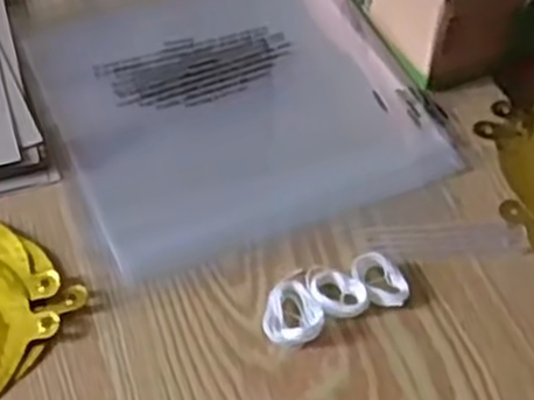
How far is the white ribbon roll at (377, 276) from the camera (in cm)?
46.1
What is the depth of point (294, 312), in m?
0.45
